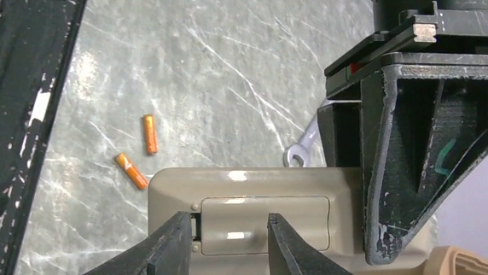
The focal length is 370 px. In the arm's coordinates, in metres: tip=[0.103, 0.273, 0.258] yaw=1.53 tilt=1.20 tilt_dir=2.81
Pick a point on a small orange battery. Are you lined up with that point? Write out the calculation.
Small orange battery: pixel (148, 119)
Going straight down, the gripper lands at: (224, 221)
Offset right in the image ≈ 0.053 m (measured in the arm's xy plane; from this camera angle, the point appears left of the landing spot)
Offset up in the image ≈ 0.133 m
Image right, in the arm's axes = (cos(yaw), sin(yaw)) = (cos(1.53), sin(1.53)) = (0.041, 0.999)
Image up, in the arm's axes = (-sin(yaw), cos(yaw)) = (-0.999, 0.041)
Move = offset right × image right + offset up × image up = 0.053 × (0.041, 0.999) + 0.133 × (-0.999, 0.041) = (-0.131, 0.058) m
New position = tip + move = (0.103, 0.273) + (-0.131, 0.058) = (-0.028, 0.331) m
Length of the move = √((-0.131)² + 0.058²) = 0.143 m
Lined up (within 0.02 m)? 0.143 ≥ 0.02, so no
